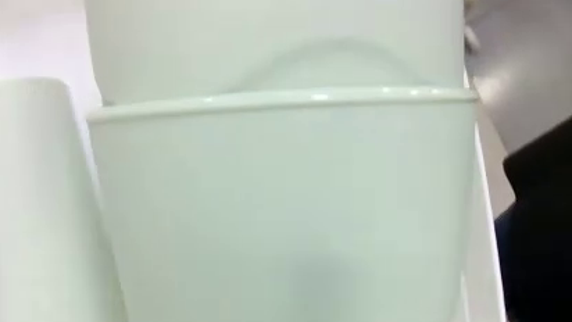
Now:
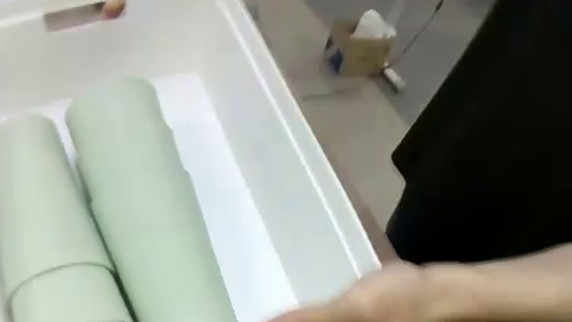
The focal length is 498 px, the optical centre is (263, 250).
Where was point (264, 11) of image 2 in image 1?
out of view
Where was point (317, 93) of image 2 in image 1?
hidden
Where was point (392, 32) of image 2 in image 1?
out of view
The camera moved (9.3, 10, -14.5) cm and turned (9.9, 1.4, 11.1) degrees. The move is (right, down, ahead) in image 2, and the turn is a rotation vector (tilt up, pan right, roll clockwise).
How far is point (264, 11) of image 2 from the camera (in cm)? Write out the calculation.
In image 1: out of view, so can't triangulate
Estimated depth: about 269.9 cm
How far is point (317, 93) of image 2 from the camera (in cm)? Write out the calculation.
In image 1: hidden, so can't triangulate
Estimated depth: about 231.7 cm
